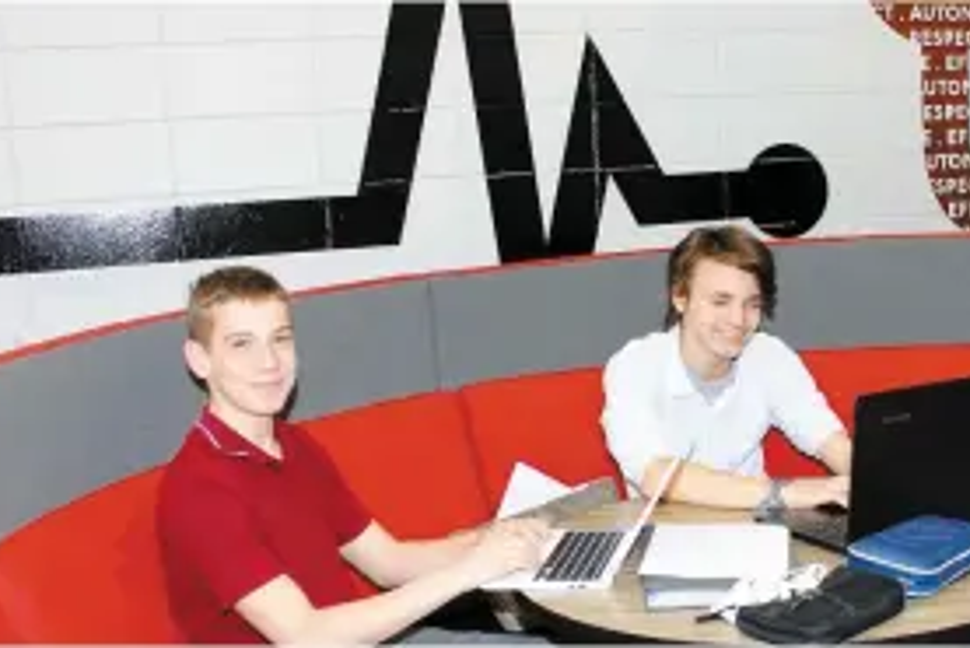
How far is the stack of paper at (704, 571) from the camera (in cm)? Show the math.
Edge pixels: (639, 567), (790, 563)
Physical size: about 23.0 cm
Size in pixels = sqrt((790 - 639)^2 + (567 - 563)^2) = 151 px
Focal length: about 1530 px
Distance = focal length * physical size / size in pixels = 1530 * 23.0 / 151 = 233.0 cm
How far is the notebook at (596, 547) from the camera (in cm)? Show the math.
Edge pixels: (482, 588), (686, 461)
Physical size: about 37.4 cm
Size in pixels = sqrt((686 - 482)^2 + (588 - 461)^2) = 240 px
Distance = focal length * physical size / size in pixels = 1530 * 37.4 / 240 = 238.4 cm
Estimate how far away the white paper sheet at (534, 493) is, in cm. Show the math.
Edge pixels: (512, 466), (572, 489)
Physical size: about 13.5 cm
Size in pixels = sqrt((572 - 512)^2 + (489 - 466)^2) = 64 px
Distance = focal length * physical size / size in pixels = 1530 * 13.5 / 64 = 322.7 cm
